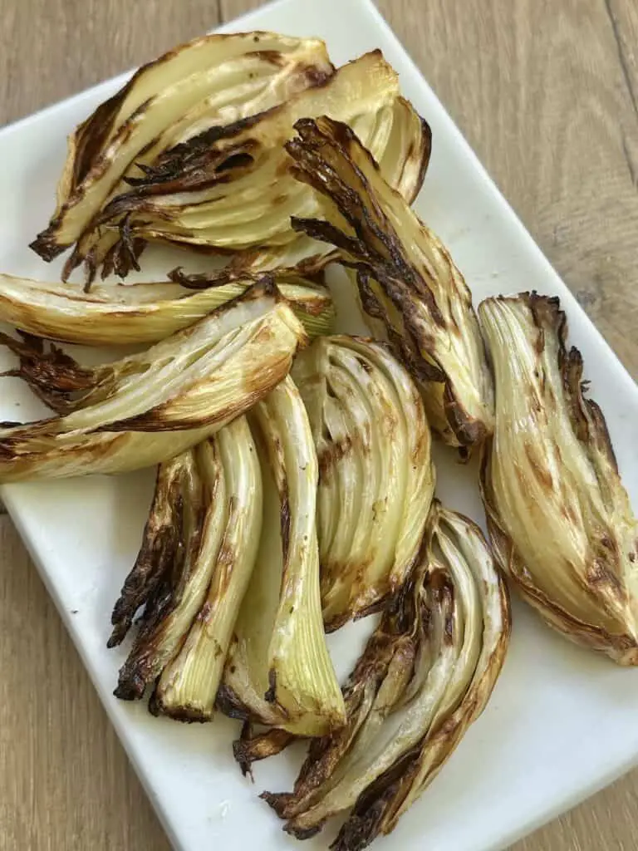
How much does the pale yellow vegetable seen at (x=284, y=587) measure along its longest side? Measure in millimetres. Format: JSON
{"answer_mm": 95}
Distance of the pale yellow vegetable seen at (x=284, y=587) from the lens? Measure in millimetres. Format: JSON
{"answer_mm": 415}
